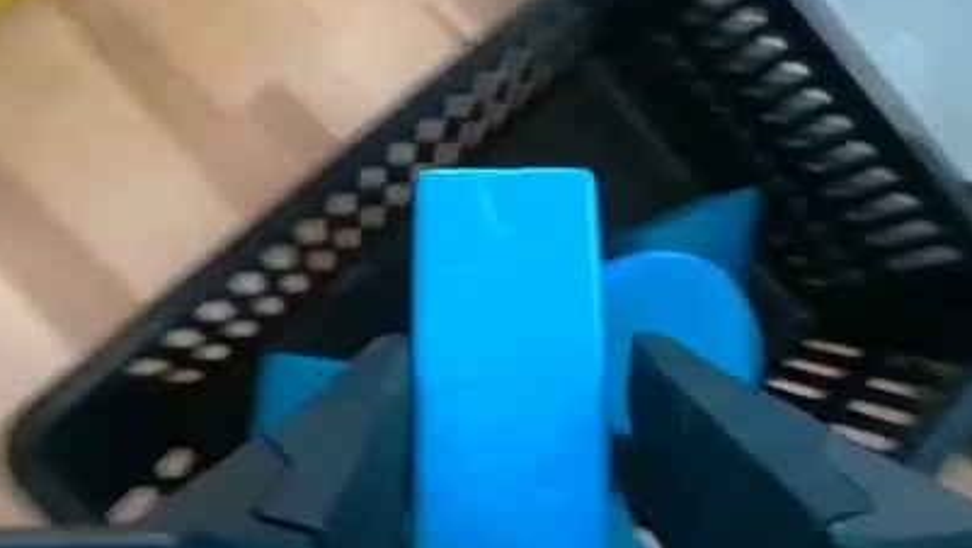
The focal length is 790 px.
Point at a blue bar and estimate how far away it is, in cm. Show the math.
Position in the image: (507, 280)
Edges: (415, 417), (604, 417)
Span in the image = 604 - 415 = 189 px
Physical span: about 2.2 cm
Depth = focal length * physical span / span in the image = 790 * 2.2 / 189 = 9.2 cm
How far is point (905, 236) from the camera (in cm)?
16.2
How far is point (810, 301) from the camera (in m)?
0.192
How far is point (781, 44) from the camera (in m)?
0.153
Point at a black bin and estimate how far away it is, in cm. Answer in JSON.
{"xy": [827, 110], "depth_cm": 15.6}
